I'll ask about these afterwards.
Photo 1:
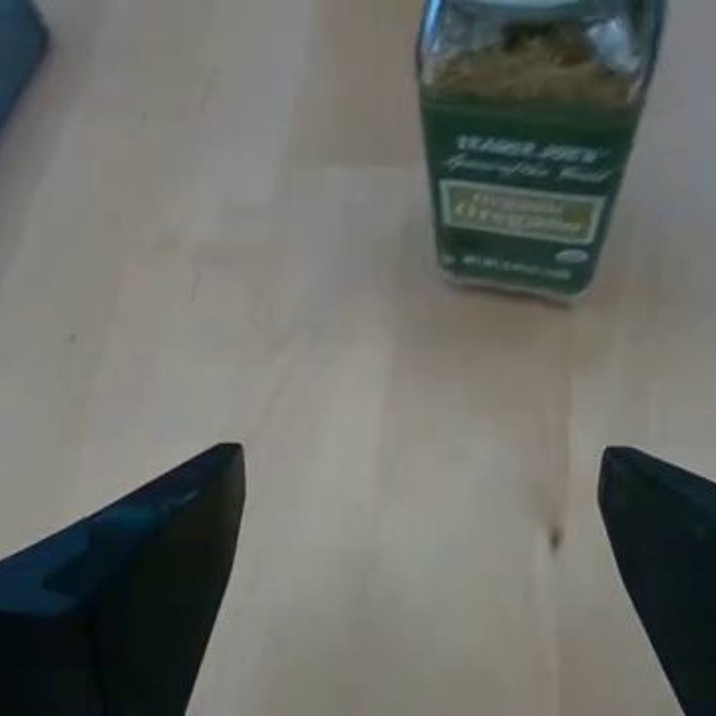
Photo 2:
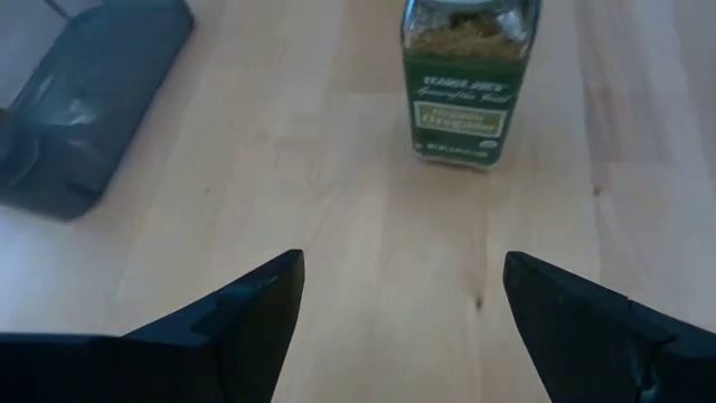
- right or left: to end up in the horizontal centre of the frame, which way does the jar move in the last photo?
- Left.
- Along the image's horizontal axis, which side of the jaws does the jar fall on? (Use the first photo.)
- Right.
